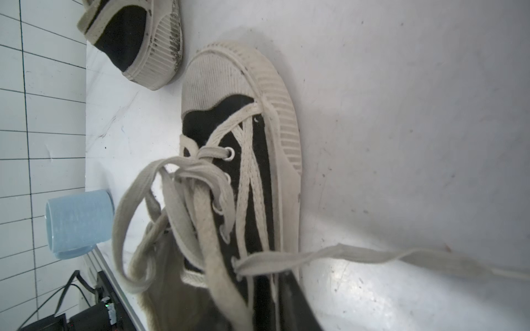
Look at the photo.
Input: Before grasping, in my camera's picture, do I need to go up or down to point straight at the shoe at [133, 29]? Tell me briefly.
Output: Move the hand up.
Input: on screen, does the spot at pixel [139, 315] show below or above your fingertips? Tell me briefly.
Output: The spot at pixel [139, 315] appears below the fingertips in the 2D image.
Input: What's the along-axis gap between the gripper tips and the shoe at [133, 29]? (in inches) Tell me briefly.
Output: Roughly 5.9 inches.
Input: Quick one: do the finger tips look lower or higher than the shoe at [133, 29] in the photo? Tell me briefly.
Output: The finger tips are lower in the photo.
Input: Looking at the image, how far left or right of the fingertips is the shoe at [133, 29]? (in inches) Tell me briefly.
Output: 4.7 inches left to line up with the shoe at [133, 29].
